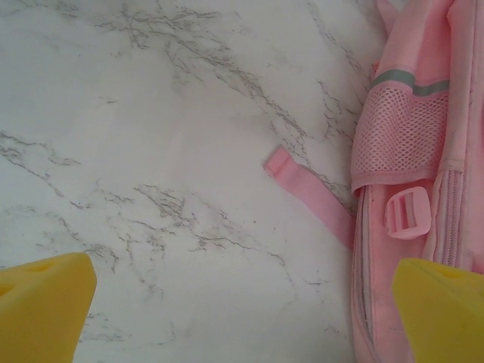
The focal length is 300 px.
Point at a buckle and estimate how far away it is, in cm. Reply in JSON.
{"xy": [408, 214], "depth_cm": 20.0}
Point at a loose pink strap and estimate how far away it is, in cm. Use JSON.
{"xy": [310, 193], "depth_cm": 25.0}
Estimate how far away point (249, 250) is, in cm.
23.5
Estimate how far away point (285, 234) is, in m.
0.246
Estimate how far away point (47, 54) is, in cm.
20.5
